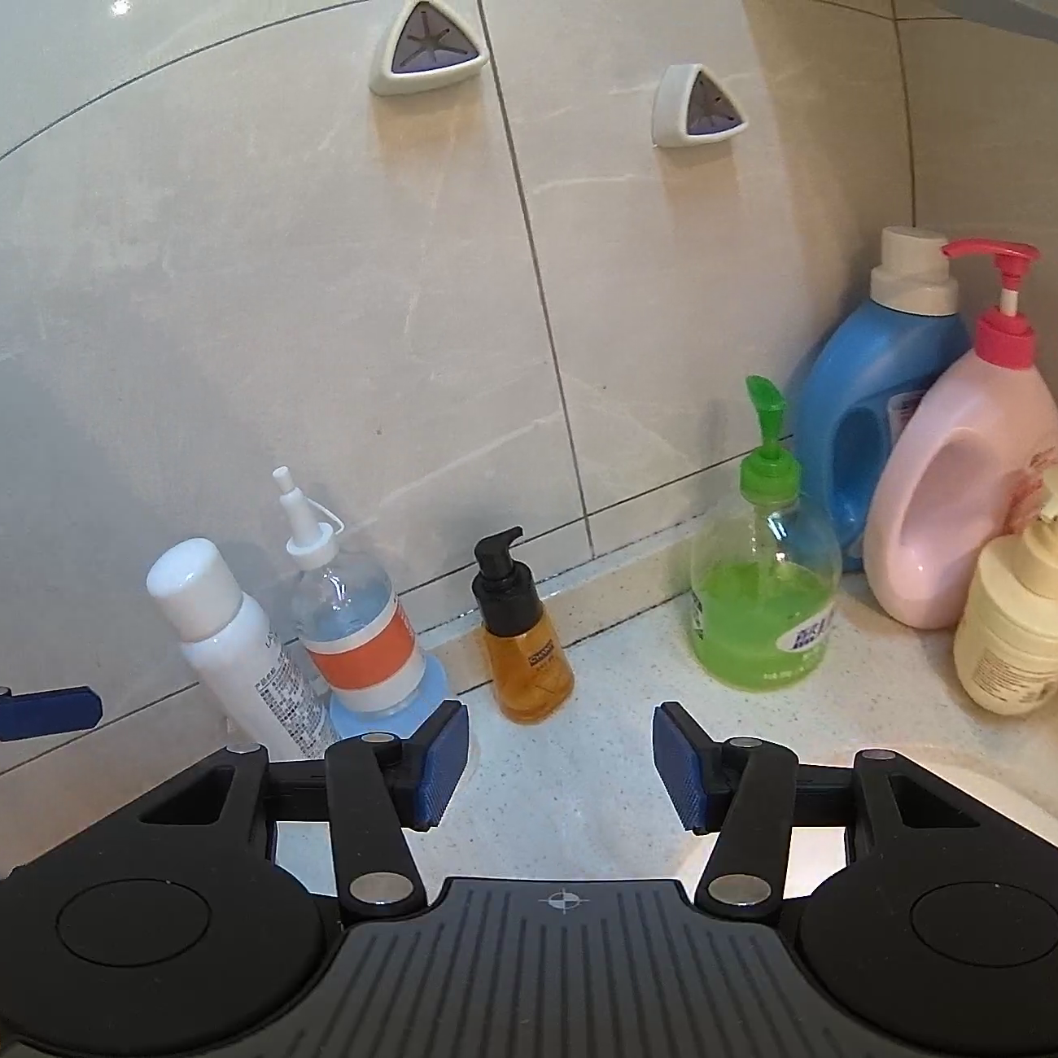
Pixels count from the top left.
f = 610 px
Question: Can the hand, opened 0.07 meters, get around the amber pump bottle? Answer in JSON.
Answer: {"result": true}

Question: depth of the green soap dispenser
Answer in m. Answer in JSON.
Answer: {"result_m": 0.291}

